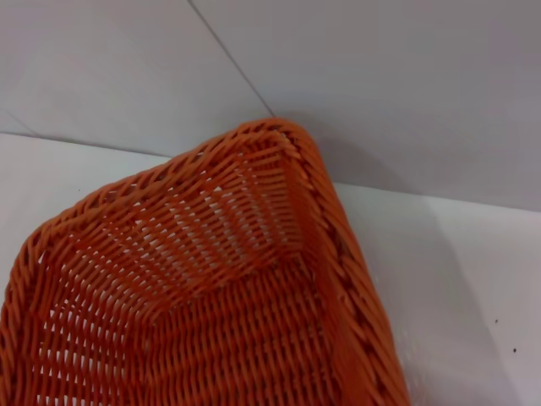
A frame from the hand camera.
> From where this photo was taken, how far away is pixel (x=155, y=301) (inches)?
I'd estimate 14.1 in.
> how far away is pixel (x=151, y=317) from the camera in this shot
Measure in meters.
It's roughly 0.359 m from the lens.
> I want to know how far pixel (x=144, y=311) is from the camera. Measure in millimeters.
Estimated at 357 mm.
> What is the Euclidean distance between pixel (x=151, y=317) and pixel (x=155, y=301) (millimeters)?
~12 mm
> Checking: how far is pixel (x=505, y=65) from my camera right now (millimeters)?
194 mm from the camera.
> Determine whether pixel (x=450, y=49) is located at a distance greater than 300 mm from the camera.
no
